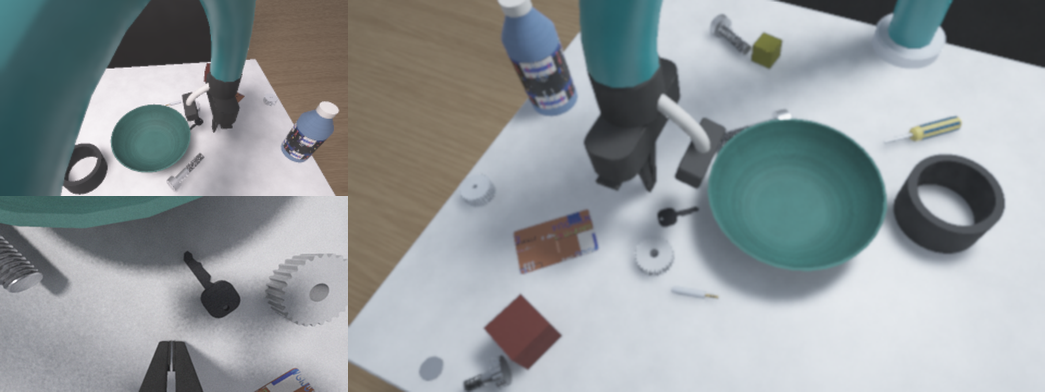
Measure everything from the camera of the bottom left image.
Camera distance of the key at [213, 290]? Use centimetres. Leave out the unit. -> 8.6
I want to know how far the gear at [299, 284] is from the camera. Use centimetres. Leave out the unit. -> 7.4
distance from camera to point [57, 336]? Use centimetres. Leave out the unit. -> 9.8
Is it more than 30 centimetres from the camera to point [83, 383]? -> No.
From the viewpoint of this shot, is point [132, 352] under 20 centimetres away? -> Yes.
